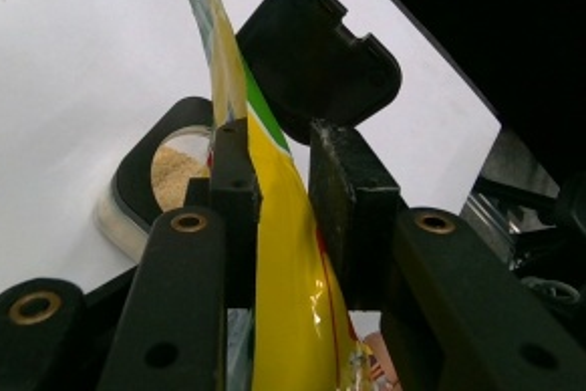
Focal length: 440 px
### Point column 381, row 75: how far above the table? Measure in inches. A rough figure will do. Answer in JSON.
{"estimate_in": 6}

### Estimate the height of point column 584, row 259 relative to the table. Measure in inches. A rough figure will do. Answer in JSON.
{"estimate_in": 2}

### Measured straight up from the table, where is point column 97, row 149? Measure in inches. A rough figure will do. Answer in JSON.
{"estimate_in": 0}

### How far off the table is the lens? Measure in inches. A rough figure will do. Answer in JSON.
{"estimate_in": 11}

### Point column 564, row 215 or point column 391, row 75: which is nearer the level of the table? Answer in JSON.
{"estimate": "point column 564, row 215"}

